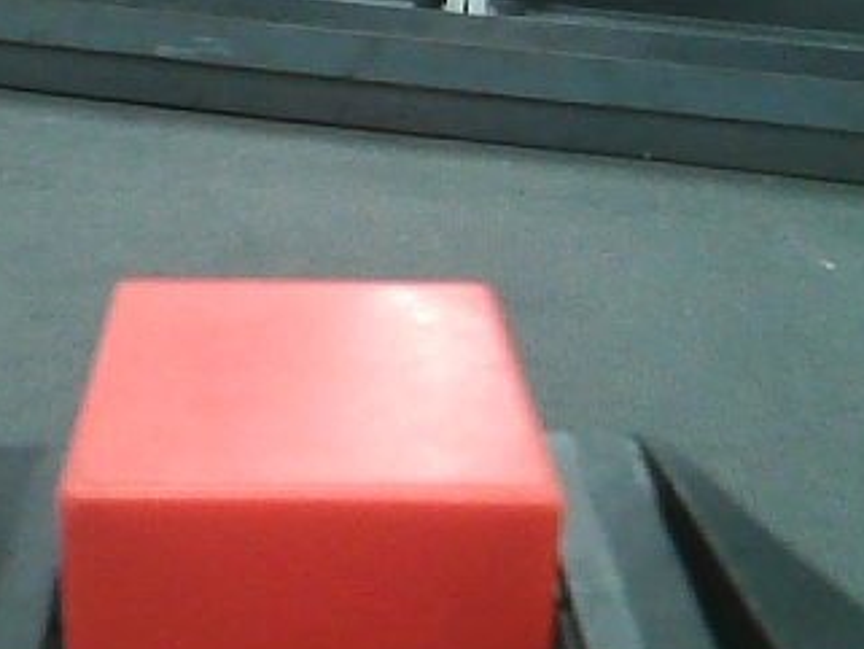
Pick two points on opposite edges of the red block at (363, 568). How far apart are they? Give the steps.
Physical size ≈ 3.4 cm
Opposite edges: (65, 568), (555, 568)
Apparent size = 555 − 65 = 490 px
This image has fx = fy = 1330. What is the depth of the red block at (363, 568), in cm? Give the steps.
Distance = focal length × physical size ÷ apparent size = 1330 × 3.4 ÷ 490 = 9.2 cm
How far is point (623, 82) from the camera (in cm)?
97.6
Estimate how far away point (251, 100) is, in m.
1.028
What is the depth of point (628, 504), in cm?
10.2
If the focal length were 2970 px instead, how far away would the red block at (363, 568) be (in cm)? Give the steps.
Distance = focal length × physical size ÷ apparent size = 2970 × 3.4 ÷ 490 = 20.6 cm
